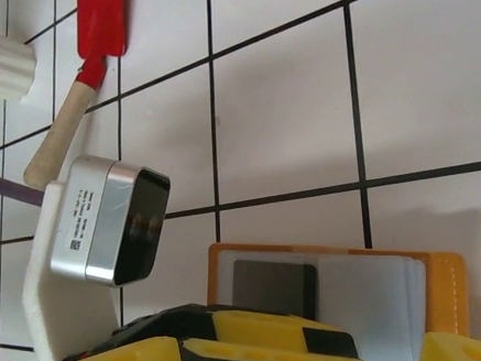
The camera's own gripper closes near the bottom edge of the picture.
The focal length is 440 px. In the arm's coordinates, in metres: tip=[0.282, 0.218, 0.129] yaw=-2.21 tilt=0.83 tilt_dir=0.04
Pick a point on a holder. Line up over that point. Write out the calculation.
Holder: pixel (447, 285)
Going straight down, the gripper lands at: (442, 309)
Error right in the image ≈ 0.002 m
Error up in the image ≈ 0.009 m
Image right, in the arm's axes = (cos(yaw), sin(yaw)) = (cos(-2.21), sin(-2.21)) = (-0.597, -0.803)
Image up, in the arm's axes = (-sin(yaw), cos(yaw)) = (0.803, -0.597)
Move = error right × image right + error up × image up = 0.002 × (-0.597, -0.803) + 0.009 × (0.803, -0.597) = (0.006, -0.007) m
New position = tip + move = (0.282, 0.218) + (0.006, -0.007) = (0.288, 0.211) m
Length of the move = √(0.006² + (-0.007)²) = 0.009 m
Lined up already (within 0.02 m)? 0.009 < 0.02, so yes
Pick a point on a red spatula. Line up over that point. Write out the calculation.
Red spatula: pixel (98, 6)
Going straight down, the gripper lands at: (442, 309)
Error right in the image ≈ -0.255 m
Error up in the image ≈ 0.225 m
Image right, in the arm's axes = (cos(yaw), sin(yaw)) = (cos(-2.21), sin(-2.21)) = (-0.597, -0.803)
Image up, in the arm's axes = (-sin(yaw), cos(yaw)) = (0.803, -0.597)
Move = error right × image right + error up × image up = -0.255 × (-0.597, -0.803) + 0.225 × (0.803, -0.597) = (0.333, 0.070) m
New position = tip + move = (0.282, 0.218) + (0.333, 0.070) = (0.615, 0.288) m
Length of the move = √(0.333² + 0.070²) = 0.340 m
Lined up already (within 0.02 m)? 0.340 ≥ 0.02, so no
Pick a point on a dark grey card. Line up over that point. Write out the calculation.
Dark grey card: pixel (274, 283)
Going straight down, the gripper lands at: (442, 309)
Error right in the image ≈ -0.087 m
Error up in the image ≈ 0.009 m
Image right, in the arm's axes = (cos(yaw), sin(yaw)) = (cos(-2.21), sin(-2.21)) = (-0.597, -0.803)
Image up, in the arm's axes = (-sin(yaw), cos(yaw)) = (0.803, -0.597)
Move = error right × image right + error up × image up = -0.087 × (-0.597, -0.803) + 0.009 × (0.803, -0.597) = (0.059, 0.064) m
New position = tip + move = (0.282, 0.218) + (0.059, 0.064) = (0.341, 0.282) m
Length of the move = √(0.059² + 0.064²) = 0.087 m
Lined up already (within 0.02 m)? 0.087 ≥ 0.02, so no
